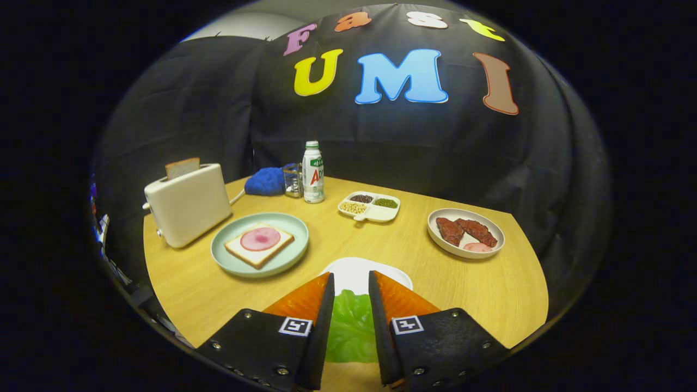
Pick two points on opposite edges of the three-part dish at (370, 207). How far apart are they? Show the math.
True size ~ 16.6 cm
Edge pixels: (339, 203), (398, 211)
Size in the image = sqrt((398 - 339)**2 + (211 - 203)**2) = 60 px
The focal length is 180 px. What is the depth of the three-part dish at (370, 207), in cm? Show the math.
Distance = focal length * true size / size in the image = 180 * 16.6 / 60 = 49.8 cm
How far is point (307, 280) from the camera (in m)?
0.26
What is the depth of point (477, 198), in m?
0.56
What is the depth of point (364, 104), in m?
0.60
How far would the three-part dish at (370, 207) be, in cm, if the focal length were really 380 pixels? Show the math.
Distance = focal length * true size / size in the image = 380 * 16.6 / 60 = 105.1 cm
